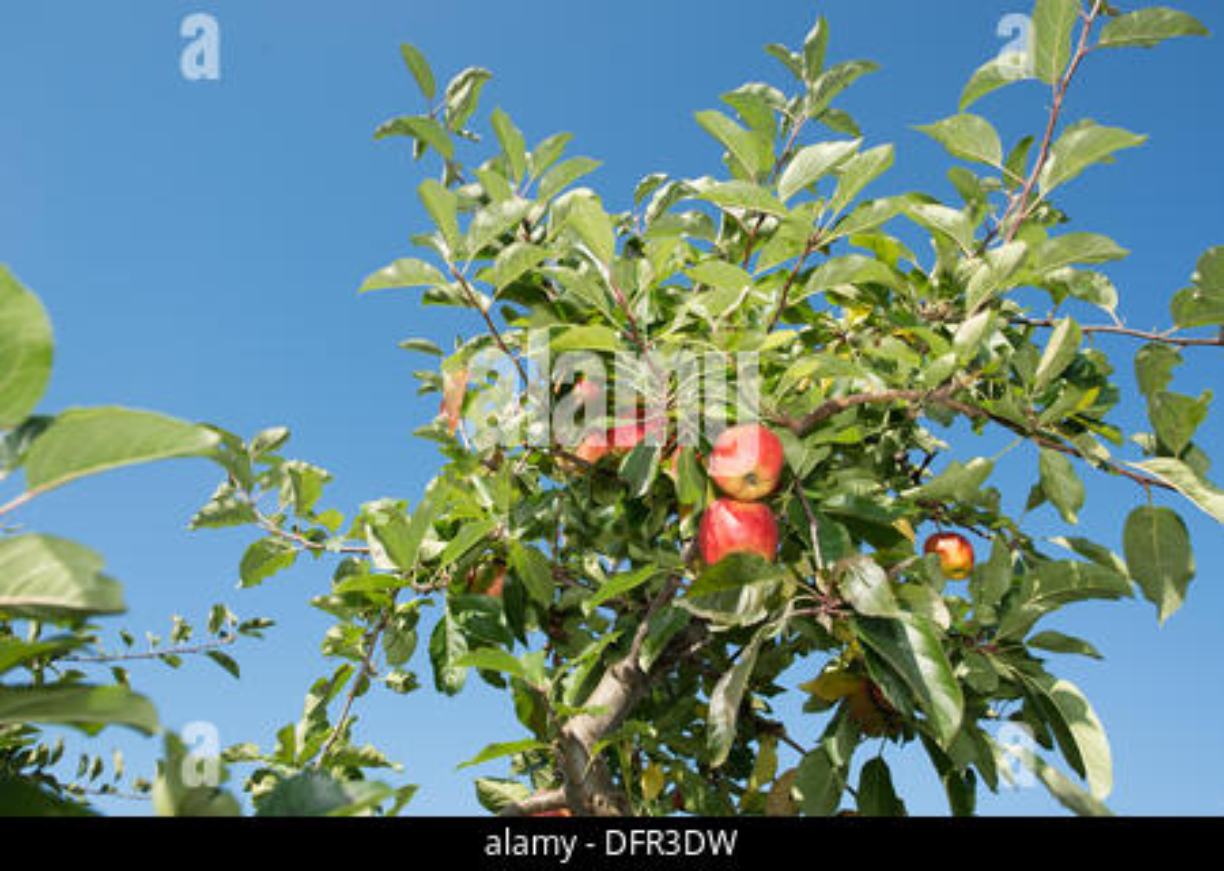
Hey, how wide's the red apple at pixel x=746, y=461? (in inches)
around 2.6 in
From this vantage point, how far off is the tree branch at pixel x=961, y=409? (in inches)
around 39.1 in
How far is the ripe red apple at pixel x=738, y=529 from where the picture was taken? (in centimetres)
around 100.3 cm
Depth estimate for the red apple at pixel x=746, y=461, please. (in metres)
around 1.004 m
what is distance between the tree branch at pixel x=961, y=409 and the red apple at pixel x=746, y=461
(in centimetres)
around 19.0 cm
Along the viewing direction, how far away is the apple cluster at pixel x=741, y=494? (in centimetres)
around 102.5 cm
